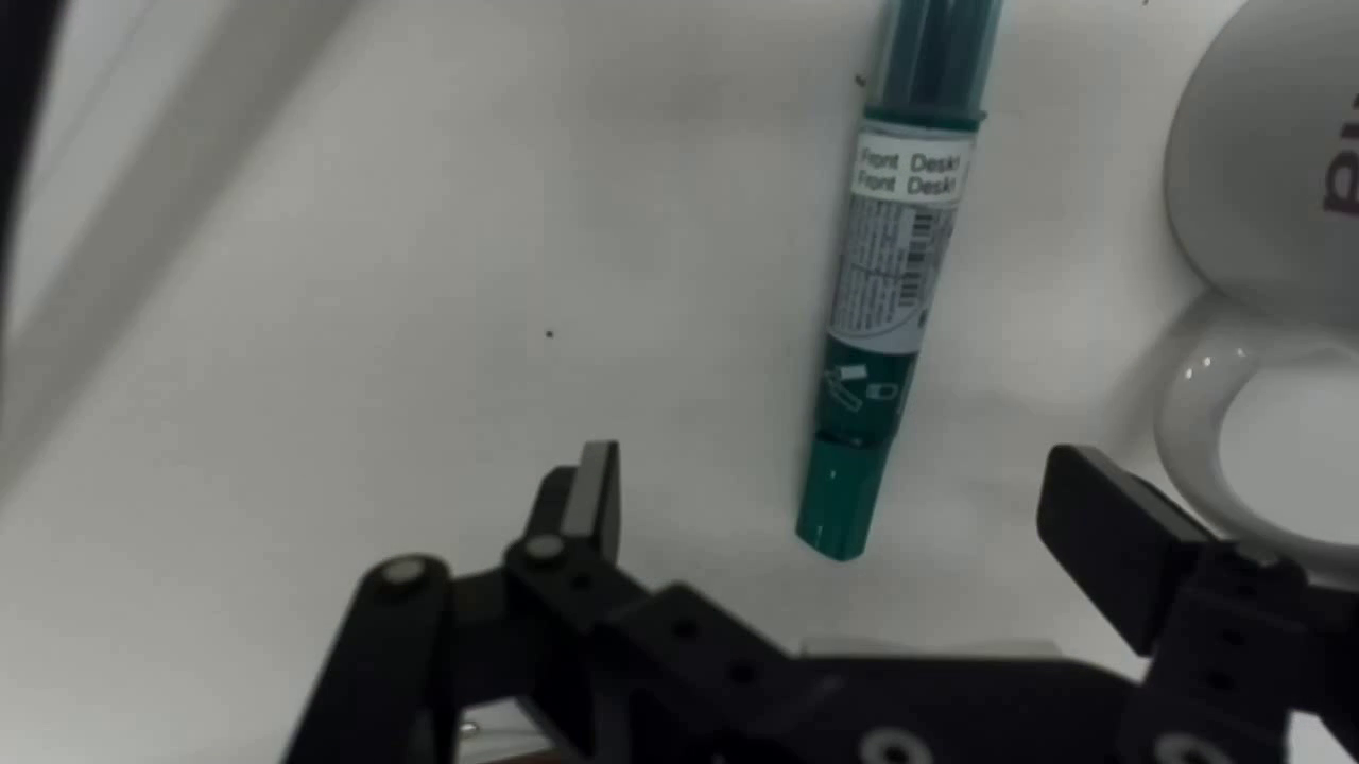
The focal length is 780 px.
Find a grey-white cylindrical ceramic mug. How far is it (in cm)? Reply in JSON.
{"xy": [1273, 191], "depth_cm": 14.4}
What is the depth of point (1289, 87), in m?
0.141
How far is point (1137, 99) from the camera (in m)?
0.171
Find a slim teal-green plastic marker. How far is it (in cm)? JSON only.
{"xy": [889, 277], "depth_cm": 16.6}
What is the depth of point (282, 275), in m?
0.190
